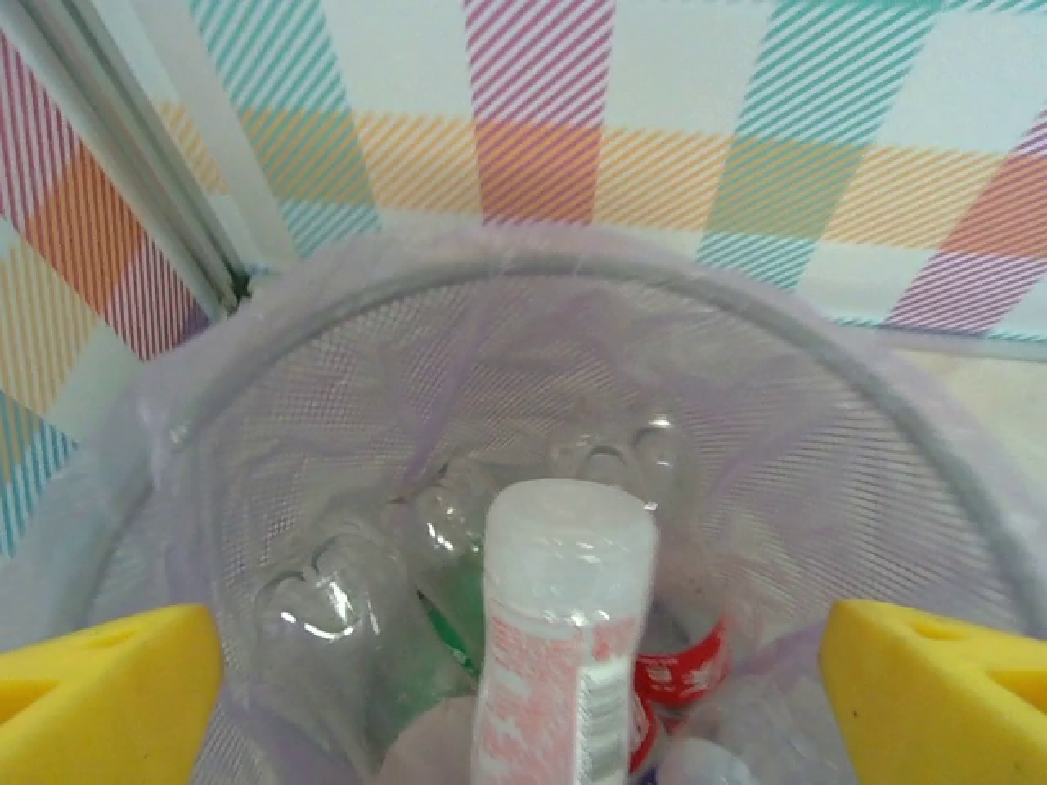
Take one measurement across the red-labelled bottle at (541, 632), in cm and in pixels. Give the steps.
Real span: about 5.0 cm
Edges: (484, 629), (639, 639)
Span in the image = sqrt((639 - 484)^2 + (639 - 629)^2) = 155 px
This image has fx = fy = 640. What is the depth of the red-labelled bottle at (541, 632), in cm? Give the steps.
Distance = focal length * real span / span in the image = 640 * 5.0 / 155 = 20.6 cm
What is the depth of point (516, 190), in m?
0.486
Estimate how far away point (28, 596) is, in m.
0.159
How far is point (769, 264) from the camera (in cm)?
51.7
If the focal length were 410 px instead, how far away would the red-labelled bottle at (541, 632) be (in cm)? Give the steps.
Distance = focal length * real span / span in the image = 410 * 5.0 / 155 = 13.2 cm
